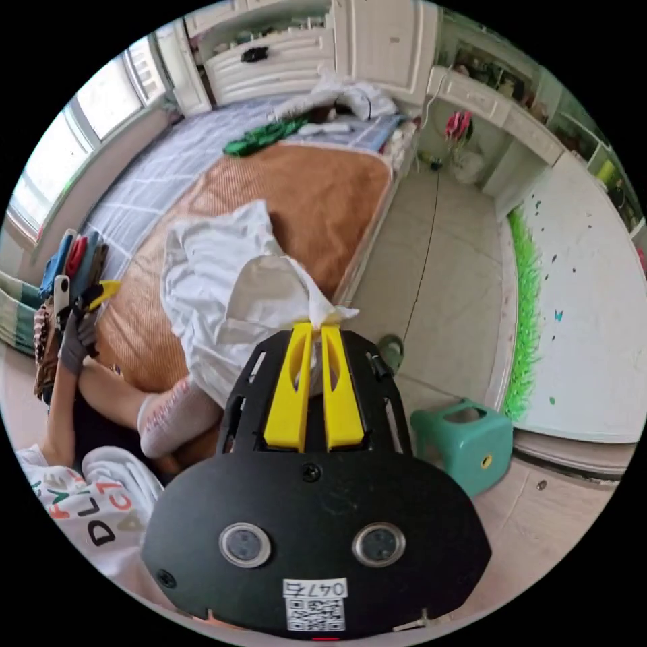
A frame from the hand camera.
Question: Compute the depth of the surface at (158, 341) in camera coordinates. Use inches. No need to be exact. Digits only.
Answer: 16

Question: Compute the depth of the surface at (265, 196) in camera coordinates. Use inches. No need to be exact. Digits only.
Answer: 21

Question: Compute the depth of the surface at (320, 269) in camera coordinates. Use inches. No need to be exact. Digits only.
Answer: 17

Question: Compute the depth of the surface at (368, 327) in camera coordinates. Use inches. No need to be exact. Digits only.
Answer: 43

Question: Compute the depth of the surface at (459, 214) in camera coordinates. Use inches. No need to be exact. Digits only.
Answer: 50

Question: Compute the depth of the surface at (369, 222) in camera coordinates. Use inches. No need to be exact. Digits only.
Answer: 19

